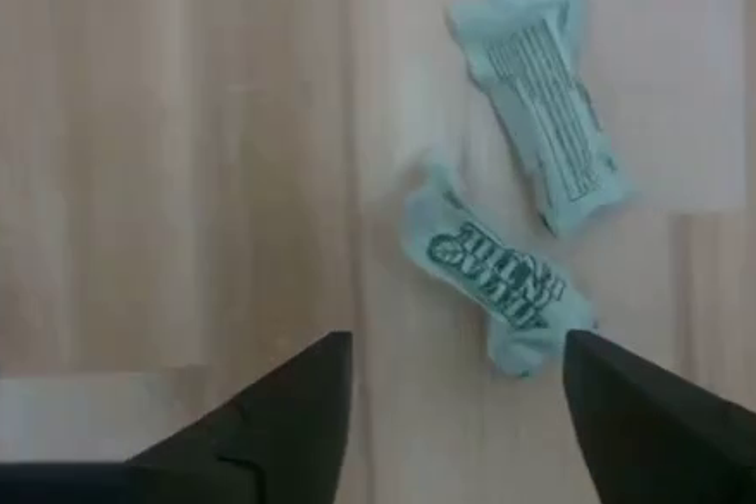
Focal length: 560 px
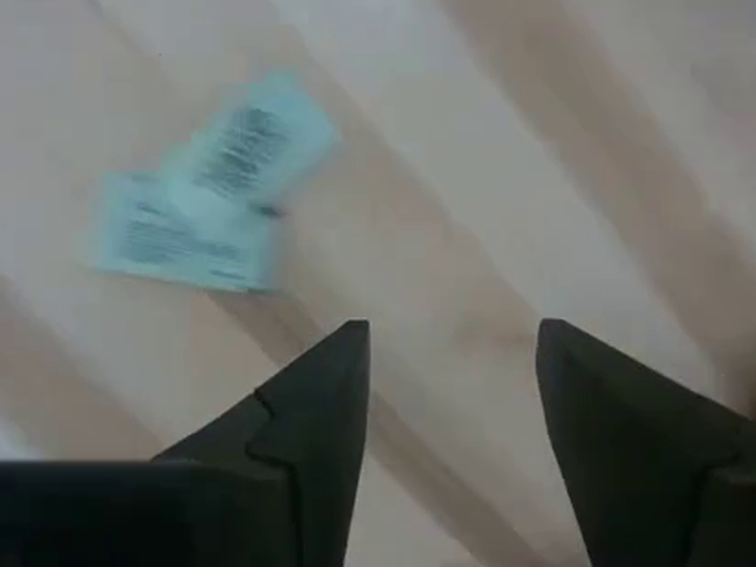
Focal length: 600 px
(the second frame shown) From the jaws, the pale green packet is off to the left as seen in the photo.
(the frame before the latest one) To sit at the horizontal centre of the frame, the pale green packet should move left.
